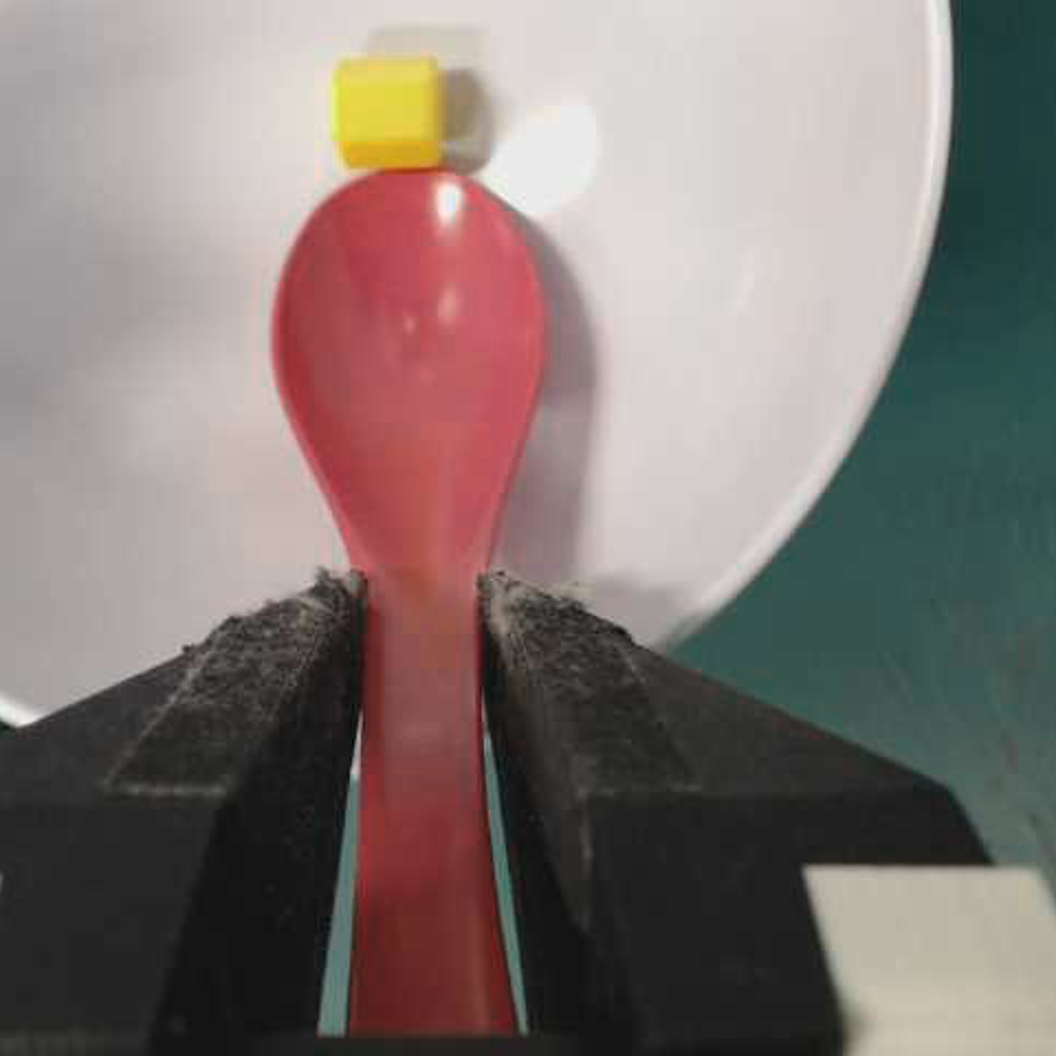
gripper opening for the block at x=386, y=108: 1.4 cm
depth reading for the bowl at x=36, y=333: 20.3 cm
